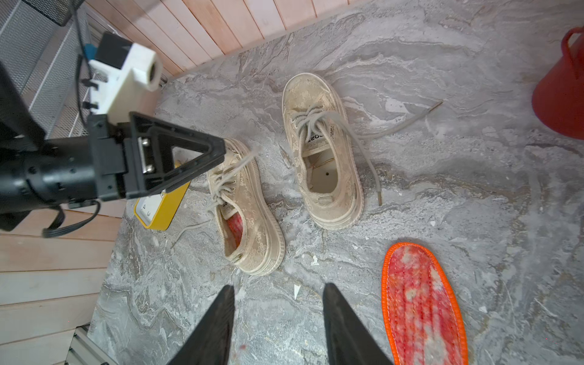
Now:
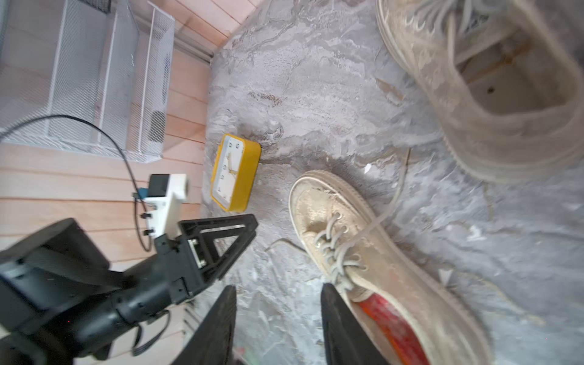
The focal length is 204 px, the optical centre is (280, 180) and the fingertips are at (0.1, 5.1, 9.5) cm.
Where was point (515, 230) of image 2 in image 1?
[332, 259]
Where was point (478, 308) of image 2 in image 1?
[310, 311]
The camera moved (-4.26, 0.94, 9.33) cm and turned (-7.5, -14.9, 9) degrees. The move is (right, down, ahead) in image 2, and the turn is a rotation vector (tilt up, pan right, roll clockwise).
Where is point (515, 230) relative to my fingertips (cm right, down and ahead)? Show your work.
Match in image 1: (332, 259)
Lens distortion: small
Corrected for the turn = (332, 259) rotated by (7.5, 14.9, -9) degrees = (401, 223)
Shift in x = 401 - 515 = -114 px
Pixels from centre = 401 - 280 = 121 px
Depth = (focal length × move right - pixels from centre × move ahead) / shift = (204 × (-4.26) - 121 × 9.33) / (-114) = (-869.04 - 1128.93) / (-114) = -1997.97 / (-114) = 17.5 cm
Right of the camera ≈ 20.2 cm
Down from the camera ≈ 4.0 cm
Offset = (right, down, depth) - fingertips = (20.2, 4.0, 17.5) - (0.1, 5.1, 9.5) = (20.1, -1.1, 8.0) cm
Would the fingertips close on that exact spot? no
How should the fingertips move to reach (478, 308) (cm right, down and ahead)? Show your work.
Match in image 1: (310, 311)
Lens distortion: small
Corrected for the turn = (310, 311) rotated by (7.5, 14.9, -9) degrees = (382, 275)
Shift in x = 382 - 478 = -96 px
Pixels from centre = 382 - 280 = 102 px
Depth = (focal length × move right - pixels from centre × move ahead) / shift = (204 × (-4.26) - 102 × 9.33) / (-96) = (-869.04 - 951.66) / (-96) = -1820.7 / (-96) = 19.0 cm
Right of the camera ≈ 18.5 cm
Down from the camera ≈ 11.2 cm
Offset = (right, down, depth) - fingertips = (18.5, 11.2, 19.0) - (0.1, 5.1, 9.5) = (18.4, 6.1, 9.5) cm
Would the fingertips close on that exact spot? no
